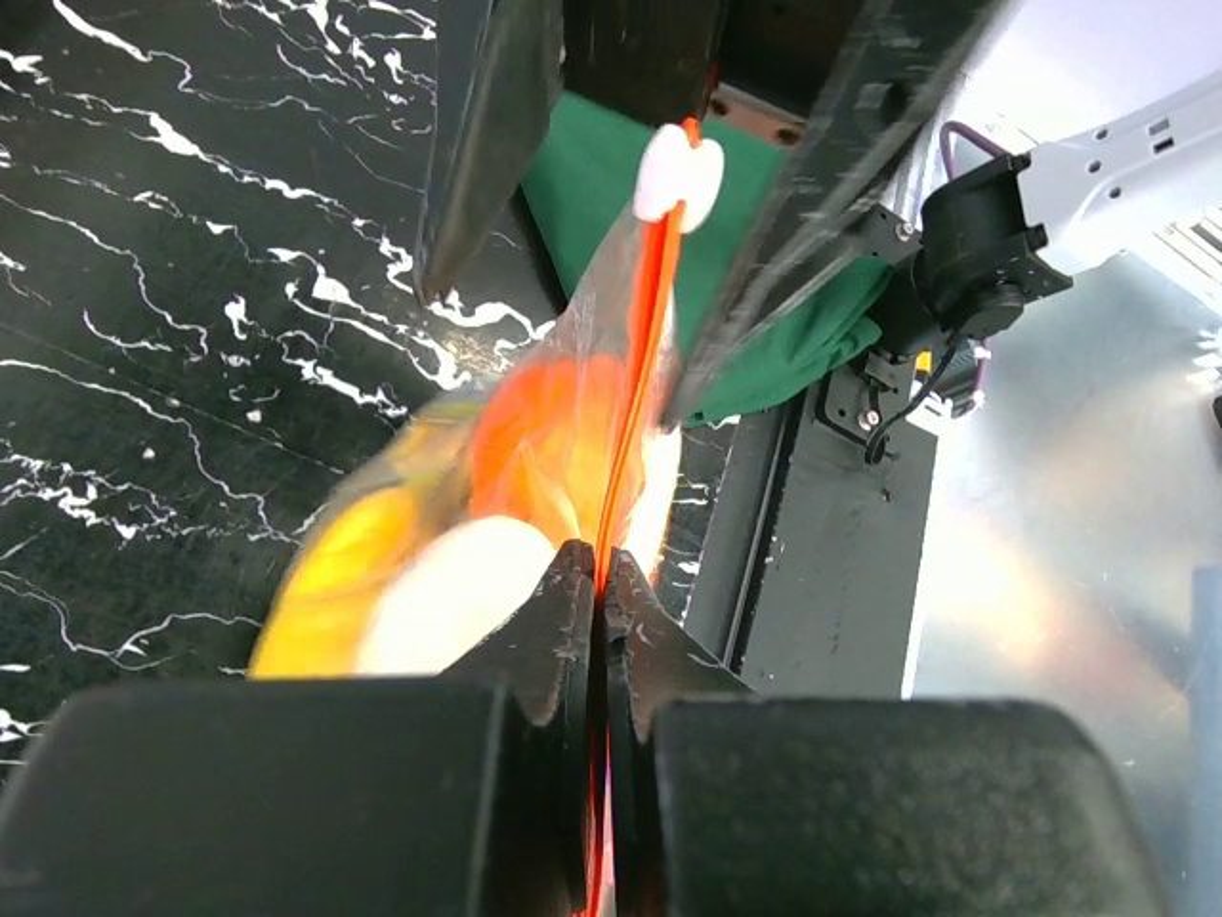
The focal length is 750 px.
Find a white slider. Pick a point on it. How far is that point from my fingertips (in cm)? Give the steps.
Where the fingertips would meet: at (604, 562), depth ≈ 14.9 cm
White slider: at (676, 170), depth ≈ 12.6 cm
Ahead = object depth - fingertip depth = 12.6 - 14.9 = -2.3 cm
Right of the fingertips ≈ 1.3 cm
Down from the fingertips ≈ -6.9 cm
Straight-line distance = √(ahead² + right² + down²) = √((-2.3)² + 1.3² + (-6.9)²) = 7.4 cm
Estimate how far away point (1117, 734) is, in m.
0.558
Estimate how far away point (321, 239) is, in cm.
40.2
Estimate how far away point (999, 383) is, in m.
0.602
